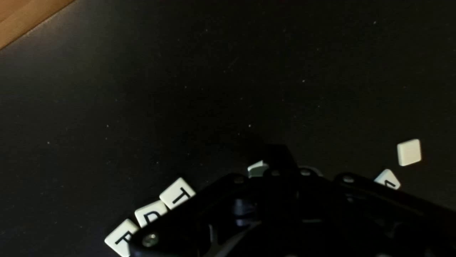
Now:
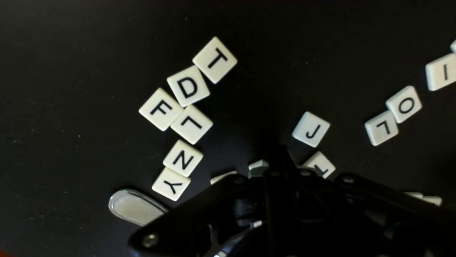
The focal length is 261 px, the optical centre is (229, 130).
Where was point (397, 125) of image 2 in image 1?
hidden
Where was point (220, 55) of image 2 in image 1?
[184, 191]
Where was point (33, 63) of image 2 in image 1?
[12, 197]
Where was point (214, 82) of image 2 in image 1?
hidden
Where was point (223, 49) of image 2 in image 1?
[187, 186]
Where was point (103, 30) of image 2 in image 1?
[83, 170]
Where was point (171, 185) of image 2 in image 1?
out of view
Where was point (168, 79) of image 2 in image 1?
[136, 211]
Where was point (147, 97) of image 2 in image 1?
[115, 226]
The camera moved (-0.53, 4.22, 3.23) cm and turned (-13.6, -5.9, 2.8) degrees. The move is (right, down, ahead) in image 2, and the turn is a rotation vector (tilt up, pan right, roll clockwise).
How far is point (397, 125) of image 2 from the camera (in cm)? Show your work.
In image 1: hidden, so can't triangulate
Depth by eye ≈ 18.4 cm
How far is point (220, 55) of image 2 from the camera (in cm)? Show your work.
In image 1: (184, 191)
Lens distortion: small
Without the rotation = (184, 191) rotated by (13.6, 5.9, -2.8) degrees = (214, 129)
Disparity in y = 129 - 55 = 74 px
Pixels from centre = 129 - 130 = -1 px
Depth = (focal length · move down - pixels from centre · move ahead) / disparity = (261 · 4.22 - (-1) · 3.23) / 74 = (1101.42 - (-3.23)) / 74 = 1104.65 / 74 = 14.9 cm
